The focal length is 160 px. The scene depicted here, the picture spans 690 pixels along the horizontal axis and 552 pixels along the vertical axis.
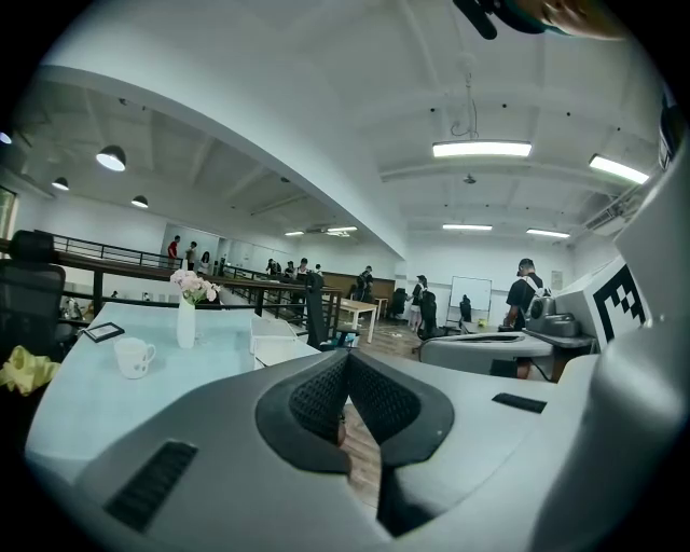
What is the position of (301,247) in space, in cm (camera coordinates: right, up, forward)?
(-168.6, 100.7, 600.3)

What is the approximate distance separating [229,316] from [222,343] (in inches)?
16.53

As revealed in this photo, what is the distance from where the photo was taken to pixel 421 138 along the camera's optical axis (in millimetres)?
2153

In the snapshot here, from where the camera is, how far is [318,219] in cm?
575.8

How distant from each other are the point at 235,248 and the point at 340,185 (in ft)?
15.266

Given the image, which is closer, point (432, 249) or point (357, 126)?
point (357, 126)

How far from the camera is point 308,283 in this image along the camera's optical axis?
129.9 cm

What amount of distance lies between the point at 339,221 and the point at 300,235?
1.615m

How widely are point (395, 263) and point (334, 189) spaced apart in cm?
406.0

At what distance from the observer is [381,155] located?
275.2 centimetres

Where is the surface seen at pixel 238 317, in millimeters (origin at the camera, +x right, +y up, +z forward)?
(-738, -301, 988)

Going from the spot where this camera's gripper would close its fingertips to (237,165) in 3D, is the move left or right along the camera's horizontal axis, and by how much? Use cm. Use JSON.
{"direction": "left", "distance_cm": 251.8}

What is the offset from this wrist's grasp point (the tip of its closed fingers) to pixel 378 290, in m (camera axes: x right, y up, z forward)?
(1.194, -0.552, 5.729)

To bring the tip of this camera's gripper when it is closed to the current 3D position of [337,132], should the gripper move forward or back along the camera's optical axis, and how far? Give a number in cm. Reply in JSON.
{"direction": "forward", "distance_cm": 182.3}

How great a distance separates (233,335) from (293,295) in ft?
8.515

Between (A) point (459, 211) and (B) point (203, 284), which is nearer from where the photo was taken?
(B) point (203, 284)

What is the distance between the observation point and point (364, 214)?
2815 millimetres

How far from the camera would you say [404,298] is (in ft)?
17.675

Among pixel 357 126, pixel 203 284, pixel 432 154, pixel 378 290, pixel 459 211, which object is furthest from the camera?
pixel 378 290

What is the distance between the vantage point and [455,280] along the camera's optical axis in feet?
14.812

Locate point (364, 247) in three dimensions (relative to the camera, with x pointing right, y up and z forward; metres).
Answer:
(0.692, 0.968, 5.854)

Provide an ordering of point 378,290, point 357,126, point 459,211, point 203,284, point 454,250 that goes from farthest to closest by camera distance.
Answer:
point 378,290 > point 454,250 > point 459,211 > point 357,126 > point 203,284

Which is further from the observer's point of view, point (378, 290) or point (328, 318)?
point (378, 290)

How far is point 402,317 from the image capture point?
5.374 m

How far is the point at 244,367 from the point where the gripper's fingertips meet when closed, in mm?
605

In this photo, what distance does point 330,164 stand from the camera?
6.338 feet

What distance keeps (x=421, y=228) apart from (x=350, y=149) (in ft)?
12.651
